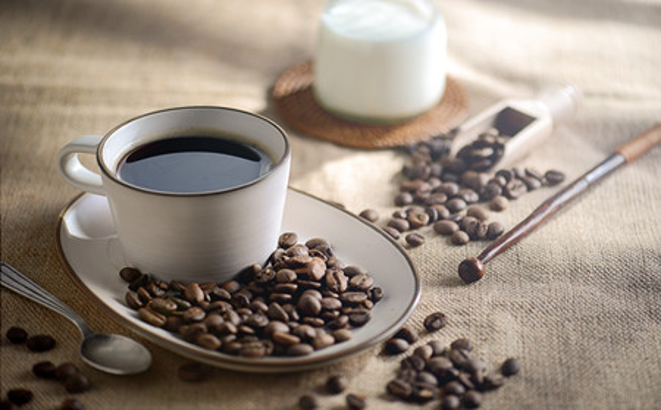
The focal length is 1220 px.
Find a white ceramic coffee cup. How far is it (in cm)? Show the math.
Pixel: (187, 215)
Endpoints: (58, 165), (281, 218)
Apparent size = sqrt((281 - 58)^2 + (218 - 165)^2) = 229 px
Real size ≈ 10.3 cm
Distance from the camera = focal length * real size / apparent size = 1220 * 10.3 / 229 = 54.9 cm
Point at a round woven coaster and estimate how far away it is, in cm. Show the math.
Pixel: (354, 132)
Endpoints: (275, 105), (457, 124)
Apparent size = sqrt((457 - 275)^2 + (124 - 105)^2) = 183 px
Real size ≈ 11.4 cm
Distance from the camera = focal length * real size / apparent size = 1220 * 11.4 / 183 = 76.0 cm
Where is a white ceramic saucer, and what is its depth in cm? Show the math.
Pixel: (304, 221)
Endpoints: (63, 262), (419, 288)
Apparent size = sqrt((419 - 63)^2 + (288 - 262)^2) = 357 px
Real size ≈ 16.6 cm
Distance from the camera = focal length * real size / apparent size = 1220 * 16.6 / 357 = 56.7 cm
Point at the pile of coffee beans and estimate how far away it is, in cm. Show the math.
Pixel: (263, 303)
Endpoints: (131, 306), (381, 294)
Apparent size = sqrt((381 - 131)^2 + (306 - 294)^2) = 250 px
Real size ≈ 11.1 cm
Distance from the camera = focal length * real size / apparent size = 1220 * 11.1 / 250 = 54.2 cm
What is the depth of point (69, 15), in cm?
84.4
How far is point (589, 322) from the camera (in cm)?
57.4
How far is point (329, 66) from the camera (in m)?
0.74
